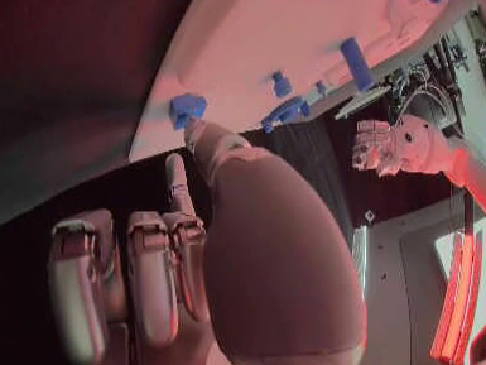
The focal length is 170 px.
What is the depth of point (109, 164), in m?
0.15
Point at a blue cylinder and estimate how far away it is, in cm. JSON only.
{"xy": [361, 72], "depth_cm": 9.6}
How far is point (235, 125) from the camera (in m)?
0.24
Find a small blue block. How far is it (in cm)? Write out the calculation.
Pixel: (187, 106)
Opposite edges: (180, 95), (191, 117)
Size in pixels = sqrt((191 - 180)^2 + (117 - 95)^2) = 25 px
True size ≈ 1.5 cm
Depth = focal length * true size / size in pixels = 170 * 1.5 / 25 = 10.2 cm
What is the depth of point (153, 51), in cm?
7.1
